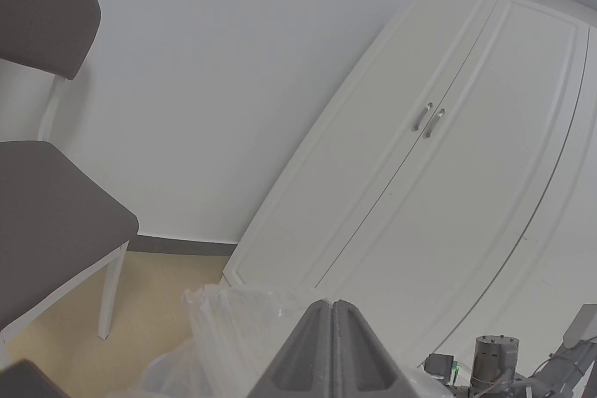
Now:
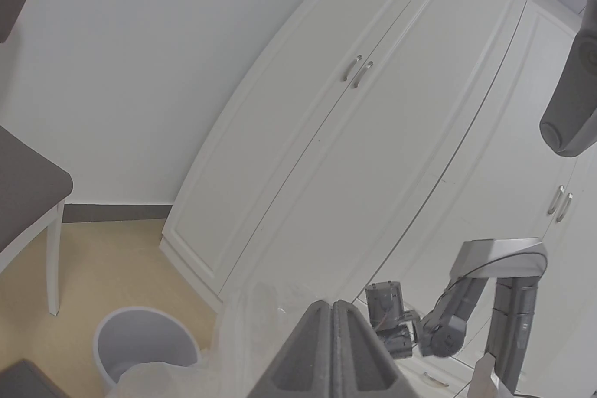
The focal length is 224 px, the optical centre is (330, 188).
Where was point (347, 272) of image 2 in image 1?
[414, 336]
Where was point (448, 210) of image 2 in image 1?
[530, 271]
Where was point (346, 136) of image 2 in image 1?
[419, 189]
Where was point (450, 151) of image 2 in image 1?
[532, 204]
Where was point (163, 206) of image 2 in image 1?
[227, 245]
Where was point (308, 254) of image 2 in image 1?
[374, 313]
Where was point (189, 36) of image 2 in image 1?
[259, 86]
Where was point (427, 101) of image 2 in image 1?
[505, 149]
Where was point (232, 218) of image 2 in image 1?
[296, 267]
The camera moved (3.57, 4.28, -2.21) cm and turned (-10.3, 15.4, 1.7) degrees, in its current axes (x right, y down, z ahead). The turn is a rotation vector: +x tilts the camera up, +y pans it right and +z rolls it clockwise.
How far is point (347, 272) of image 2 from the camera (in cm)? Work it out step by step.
Same point in image 1: (414, 336)
Lens distortion: too large to triangulate
Estimated depth ≈ 66.1 cm
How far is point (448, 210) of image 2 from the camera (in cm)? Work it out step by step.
Same point in image 1: (530, 271)
Lens distortion: too large to triangulate
Estimated depth ≈ 60.3 cm
